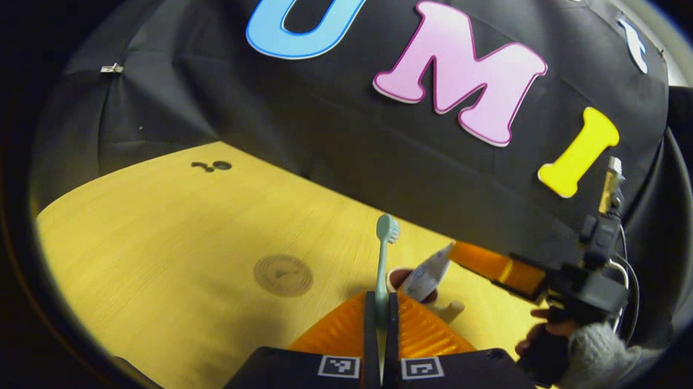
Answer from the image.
further back: the toothbrush @ [387, 230] or the coaster @ [283, 275]: The coaster.
more remote of the surface at [372, 298] and the surface at [484, 313]: The surface at [484, 313].
the surface at [481, 326] distance from viewpoint: 33.1 centimeters.
